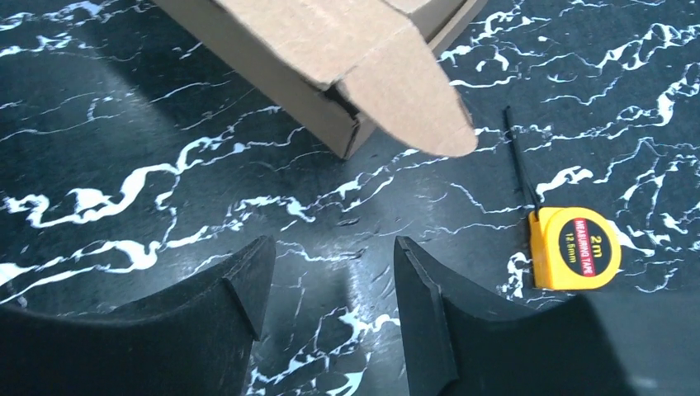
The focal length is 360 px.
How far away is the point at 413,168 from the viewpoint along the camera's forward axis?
0.259 meters

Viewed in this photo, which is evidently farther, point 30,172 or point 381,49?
point 30,172

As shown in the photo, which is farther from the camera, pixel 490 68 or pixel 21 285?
pixel 490 68

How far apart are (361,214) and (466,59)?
15.6cm

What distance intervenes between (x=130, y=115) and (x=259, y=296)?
0.620 ft

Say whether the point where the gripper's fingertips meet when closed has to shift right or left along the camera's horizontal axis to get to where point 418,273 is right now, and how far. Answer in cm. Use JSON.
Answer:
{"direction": "right", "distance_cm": 2.7}

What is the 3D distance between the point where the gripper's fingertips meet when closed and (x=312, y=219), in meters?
0.093

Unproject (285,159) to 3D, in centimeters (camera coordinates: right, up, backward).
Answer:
(-4.5, 2.9, -24.7)

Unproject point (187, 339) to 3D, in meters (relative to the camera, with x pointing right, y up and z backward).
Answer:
(-0.031, -0.026, -0.068)

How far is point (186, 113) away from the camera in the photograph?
24.5 cm

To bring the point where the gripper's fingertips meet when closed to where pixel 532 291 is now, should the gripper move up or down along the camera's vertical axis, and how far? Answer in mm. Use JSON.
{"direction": "down", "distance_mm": 46}

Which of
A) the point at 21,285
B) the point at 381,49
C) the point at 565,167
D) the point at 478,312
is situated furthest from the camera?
the point at 565,167

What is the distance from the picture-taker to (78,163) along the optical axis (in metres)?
0.227

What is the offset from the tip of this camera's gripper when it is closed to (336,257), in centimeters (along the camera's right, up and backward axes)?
(-0.2, -1.9, -8.7)

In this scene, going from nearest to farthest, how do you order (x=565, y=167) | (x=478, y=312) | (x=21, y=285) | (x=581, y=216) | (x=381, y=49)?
(x=478, y=312)
(x=381, y=49)
(x=21, y=285)
(x=581, y=216)
(x=565, y=167)

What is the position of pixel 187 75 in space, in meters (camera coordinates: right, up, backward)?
(-0.115, 0.089, -0.251)

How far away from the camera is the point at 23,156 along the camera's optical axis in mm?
223

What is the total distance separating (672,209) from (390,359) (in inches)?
10.10

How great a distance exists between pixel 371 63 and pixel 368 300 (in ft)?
0.528

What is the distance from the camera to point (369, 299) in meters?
0.233

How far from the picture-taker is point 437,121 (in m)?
0.129

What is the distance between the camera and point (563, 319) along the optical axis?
3.9 centimetres

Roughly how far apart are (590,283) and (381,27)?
218mm

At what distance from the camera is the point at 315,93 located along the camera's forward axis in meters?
0.198

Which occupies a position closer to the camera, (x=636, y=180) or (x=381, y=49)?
(x=381, y=49)

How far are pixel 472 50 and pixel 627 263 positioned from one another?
0.667 feet

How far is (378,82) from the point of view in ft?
0.375
